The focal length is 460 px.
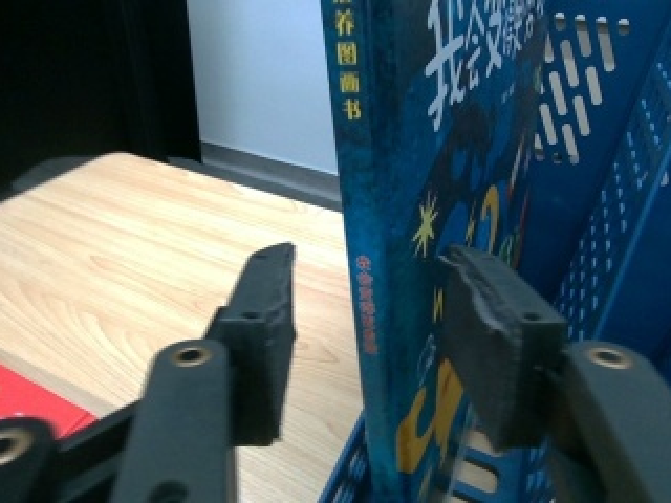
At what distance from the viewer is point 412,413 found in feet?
0.401

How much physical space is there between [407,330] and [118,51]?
1570 millimetres

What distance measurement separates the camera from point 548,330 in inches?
2.84

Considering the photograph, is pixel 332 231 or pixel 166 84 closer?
pixel 332 231

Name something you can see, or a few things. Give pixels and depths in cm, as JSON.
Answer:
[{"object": "blue perforated file rack", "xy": [644, 210], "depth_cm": 18.2}, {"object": "blue book", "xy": [412, 158], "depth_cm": 8.5}]

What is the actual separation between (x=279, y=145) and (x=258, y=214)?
1.305m

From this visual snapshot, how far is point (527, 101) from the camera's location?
0.230 metres

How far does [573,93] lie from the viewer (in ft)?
0.894

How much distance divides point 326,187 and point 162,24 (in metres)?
0.757

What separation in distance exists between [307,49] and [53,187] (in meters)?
1.149

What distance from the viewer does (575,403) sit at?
0.064m

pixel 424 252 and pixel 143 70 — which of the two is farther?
pixel 143 70

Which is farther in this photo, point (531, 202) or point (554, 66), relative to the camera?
point (531, 202)

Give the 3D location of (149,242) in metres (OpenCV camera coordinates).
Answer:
(-0.180, -0.009, 0.439)

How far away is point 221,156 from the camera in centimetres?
187.4

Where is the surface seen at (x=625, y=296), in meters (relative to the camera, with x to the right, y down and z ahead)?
(0.202, 0.031, 0.317)

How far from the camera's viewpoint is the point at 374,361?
0.311 feet

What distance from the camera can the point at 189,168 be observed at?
1.724 m
